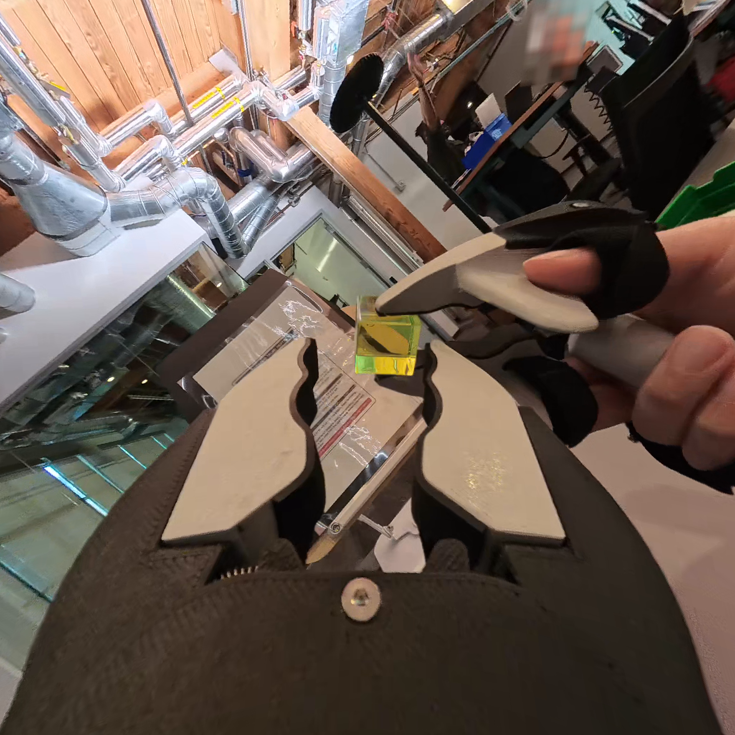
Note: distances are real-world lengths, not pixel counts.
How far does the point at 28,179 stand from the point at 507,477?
108.96 inches

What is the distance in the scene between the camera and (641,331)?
0.126 meters

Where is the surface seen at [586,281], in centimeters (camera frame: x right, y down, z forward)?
(7.6, -3.0, 11.4)

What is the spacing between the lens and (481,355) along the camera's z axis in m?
0.156

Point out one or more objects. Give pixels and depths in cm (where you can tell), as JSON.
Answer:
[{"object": "grey table", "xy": [707, 571], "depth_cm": 23.3}, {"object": "green bin", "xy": [726, 186], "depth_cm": 43.3}, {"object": "cube", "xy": [385, 346], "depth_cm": 13.4}, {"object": "glossy framed sheet", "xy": [266, 355]}]

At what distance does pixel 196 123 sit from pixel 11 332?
1962 millimetres

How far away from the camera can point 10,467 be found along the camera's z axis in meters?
4.037

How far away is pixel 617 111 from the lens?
79.1 centimetres

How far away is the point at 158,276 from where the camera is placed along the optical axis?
103.04 inches

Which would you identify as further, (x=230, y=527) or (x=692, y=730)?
(x=230, y=527)

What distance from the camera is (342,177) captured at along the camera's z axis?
3001 mm

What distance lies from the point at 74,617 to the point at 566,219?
0.575 ft

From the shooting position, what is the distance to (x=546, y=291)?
0.117m

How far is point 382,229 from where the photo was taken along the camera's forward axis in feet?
15.889

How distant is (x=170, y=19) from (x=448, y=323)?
3714 millimetres

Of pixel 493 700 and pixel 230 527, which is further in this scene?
pixel 230 527

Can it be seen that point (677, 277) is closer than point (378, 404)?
Yes

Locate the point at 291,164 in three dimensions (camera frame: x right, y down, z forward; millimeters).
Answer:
(-678, -1865, 3065)
